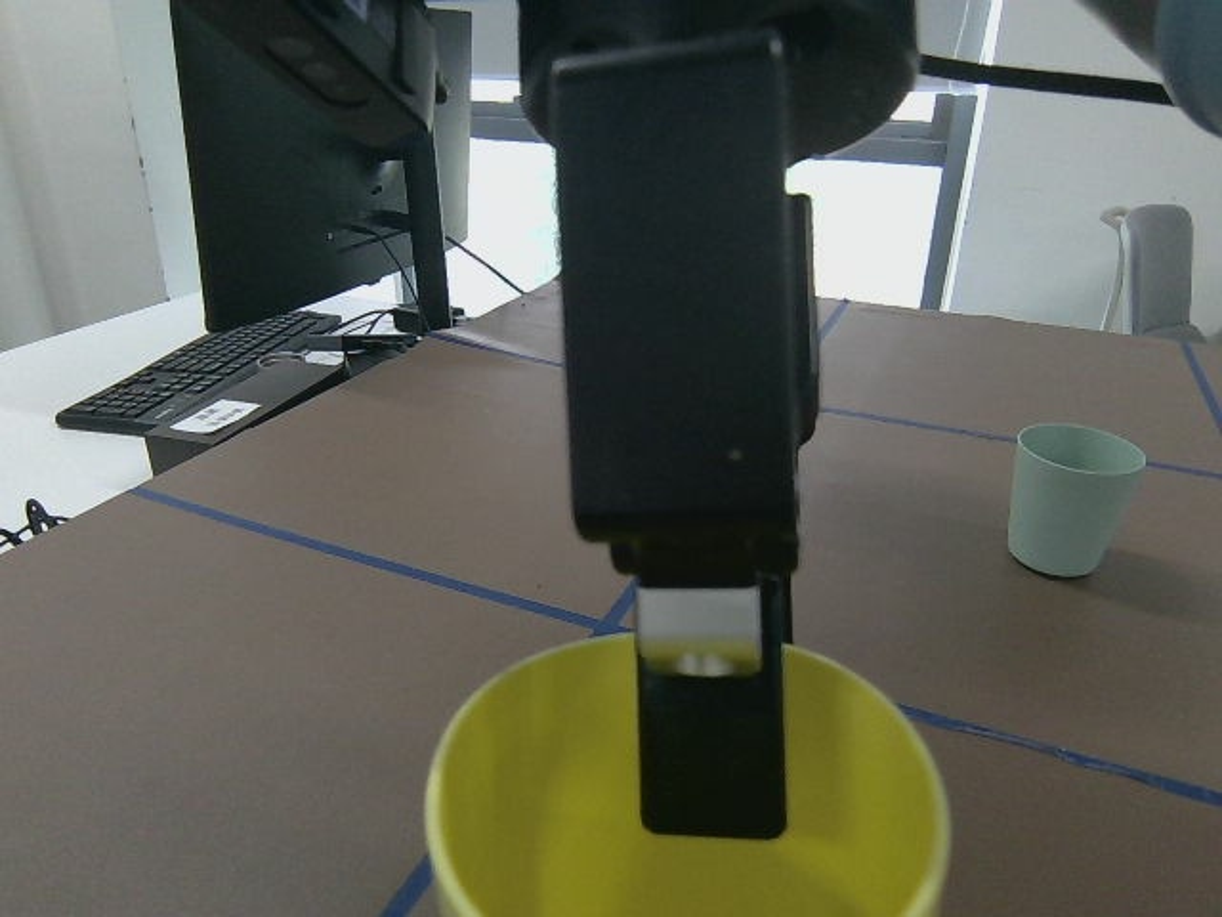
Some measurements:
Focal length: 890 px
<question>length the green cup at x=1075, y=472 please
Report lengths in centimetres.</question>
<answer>About 10 cm.</answer>
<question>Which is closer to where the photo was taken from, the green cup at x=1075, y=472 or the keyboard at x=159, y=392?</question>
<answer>The green cup is closest.</answer>
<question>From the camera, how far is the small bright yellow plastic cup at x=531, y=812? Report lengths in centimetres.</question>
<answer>Somewhere near 15 cm.</answer>
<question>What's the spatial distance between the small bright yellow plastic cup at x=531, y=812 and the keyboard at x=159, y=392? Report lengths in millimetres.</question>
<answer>1047 mm</answer>
